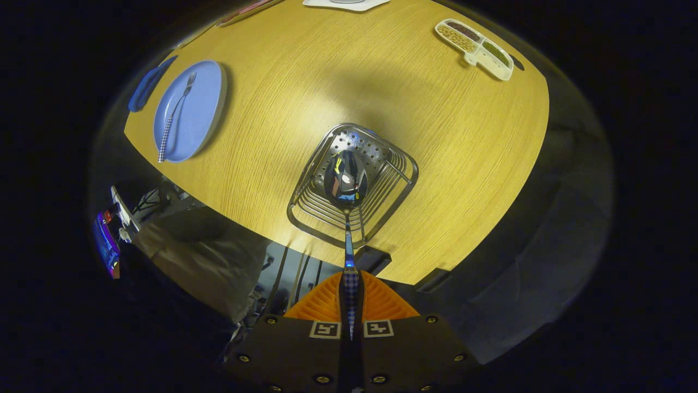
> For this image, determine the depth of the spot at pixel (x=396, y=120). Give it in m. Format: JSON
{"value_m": 0.185}
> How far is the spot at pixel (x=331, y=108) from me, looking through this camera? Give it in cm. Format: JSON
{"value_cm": 17.8}
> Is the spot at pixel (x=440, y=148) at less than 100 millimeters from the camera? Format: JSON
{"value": false}
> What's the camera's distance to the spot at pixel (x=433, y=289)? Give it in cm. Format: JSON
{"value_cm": 30.6}
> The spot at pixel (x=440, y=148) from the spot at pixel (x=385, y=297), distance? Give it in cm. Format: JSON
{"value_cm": 20.2}
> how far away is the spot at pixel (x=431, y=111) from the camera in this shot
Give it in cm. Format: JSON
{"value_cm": 17.7}
